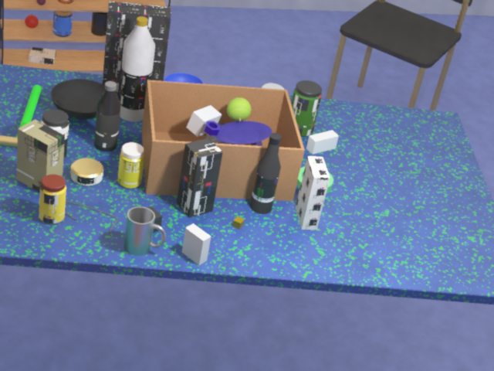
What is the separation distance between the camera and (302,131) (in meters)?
2.96

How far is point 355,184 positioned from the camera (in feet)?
9.26

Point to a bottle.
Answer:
(107, 119)

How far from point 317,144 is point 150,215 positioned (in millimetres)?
673

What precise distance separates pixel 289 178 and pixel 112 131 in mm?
503

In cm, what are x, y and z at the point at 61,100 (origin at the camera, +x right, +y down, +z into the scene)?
(-54.3, -24.9, 290.6)

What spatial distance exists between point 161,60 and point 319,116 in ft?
1.72

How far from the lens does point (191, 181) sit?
2.53m

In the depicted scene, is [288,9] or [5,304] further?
[288,9]

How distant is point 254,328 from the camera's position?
11.178 ft

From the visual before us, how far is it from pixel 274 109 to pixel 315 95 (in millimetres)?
128

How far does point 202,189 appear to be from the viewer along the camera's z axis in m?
2.55

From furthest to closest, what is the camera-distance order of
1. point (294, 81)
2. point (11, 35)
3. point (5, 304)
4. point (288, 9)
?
1. point (288, 9)
2. point (294, 81)
3. point (11, 35)
4. point (5, 304)

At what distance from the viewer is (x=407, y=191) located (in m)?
2.84

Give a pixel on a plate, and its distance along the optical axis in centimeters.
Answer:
(243, 132), 274.2 centimeters

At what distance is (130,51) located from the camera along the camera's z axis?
9.090ft

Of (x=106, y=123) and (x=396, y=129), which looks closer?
(x=106, y=123)

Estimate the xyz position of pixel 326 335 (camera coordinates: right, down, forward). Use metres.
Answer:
(0.274, 0.516, 3.438)

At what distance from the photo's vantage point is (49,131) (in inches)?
99.05
